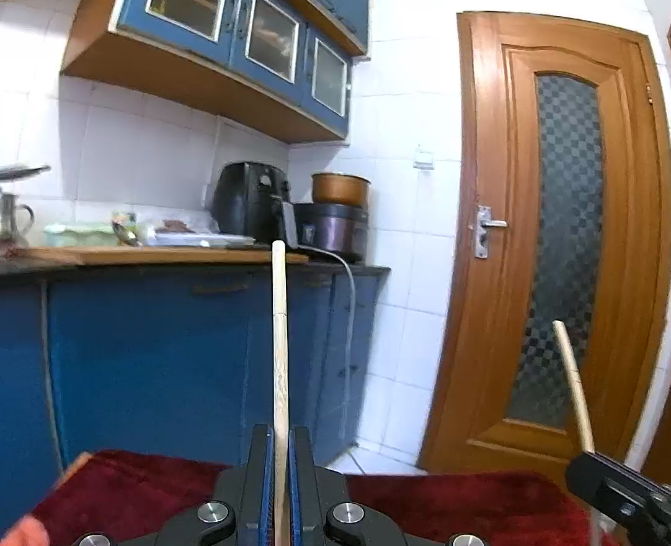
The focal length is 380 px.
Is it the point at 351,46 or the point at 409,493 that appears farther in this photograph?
the point at 351,46

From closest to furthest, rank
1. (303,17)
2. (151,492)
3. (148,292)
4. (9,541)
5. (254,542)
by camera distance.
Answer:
(254,542)
(9,541)
(151,492)
(148,292)
(303,17)

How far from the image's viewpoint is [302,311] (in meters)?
1.057

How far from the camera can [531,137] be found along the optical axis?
118.7 cm

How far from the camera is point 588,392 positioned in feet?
3.650

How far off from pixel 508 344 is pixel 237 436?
0.944 m

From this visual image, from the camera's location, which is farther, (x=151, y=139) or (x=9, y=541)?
(x=151, y=139)

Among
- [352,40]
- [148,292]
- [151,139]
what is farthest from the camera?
[352,40]

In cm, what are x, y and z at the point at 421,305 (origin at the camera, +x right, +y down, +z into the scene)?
(33.3, 11.8, 145.8)

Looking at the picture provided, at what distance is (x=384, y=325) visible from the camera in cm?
152.5

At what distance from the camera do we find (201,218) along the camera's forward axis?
1.241 metres

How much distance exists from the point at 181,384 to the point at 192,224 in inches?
26.37

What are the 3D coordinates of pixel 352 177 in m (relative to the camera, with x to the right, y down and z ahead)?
(0.068, -0.350, 1.383)

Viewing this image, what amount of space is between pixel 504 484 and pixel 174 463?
1.241ft

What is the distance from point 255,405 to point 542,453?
1.064 meters

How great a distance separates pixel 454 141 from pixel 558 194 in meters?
0.442

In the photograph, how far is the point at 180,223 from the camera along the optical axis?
37.41 inches

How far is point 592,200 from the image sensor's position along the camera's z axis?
112.1 cm

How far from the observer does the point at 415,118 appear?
1.460 m

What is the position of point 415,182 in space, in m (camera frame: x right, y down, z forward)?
(0.319, -0.361, 1.465)

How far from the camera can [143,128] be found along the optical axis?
1057 millimetres

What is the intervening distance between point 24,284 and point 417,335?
131.8 centimetres

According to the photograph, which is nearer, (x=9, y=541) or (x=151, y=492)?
(x=9, y=541)
